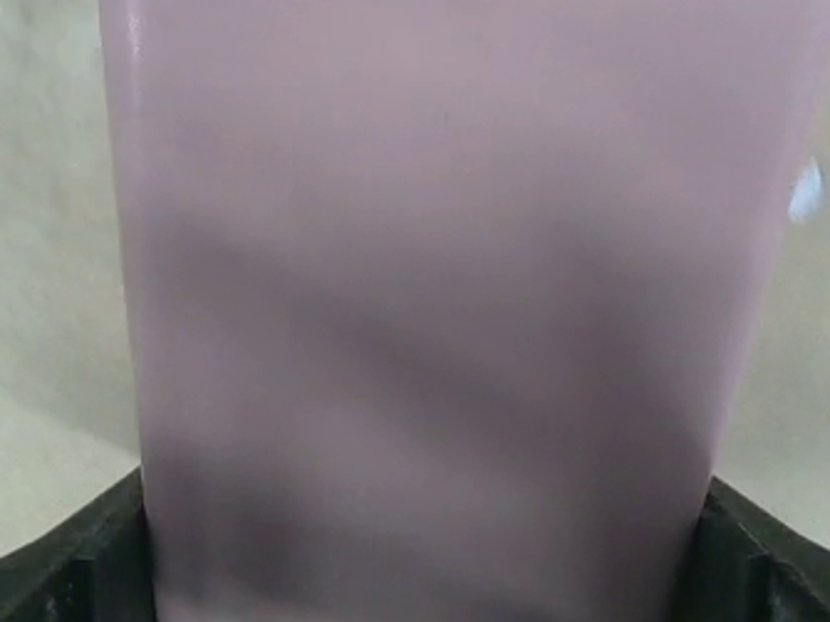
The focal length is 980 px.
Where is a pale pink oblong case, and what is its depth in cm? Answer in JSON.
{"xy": [469, 40], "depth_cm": 8.8}
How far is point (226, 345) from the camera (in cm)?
10.3
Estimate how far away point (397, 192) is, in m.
0.095
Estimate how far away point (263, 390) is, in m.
0.106
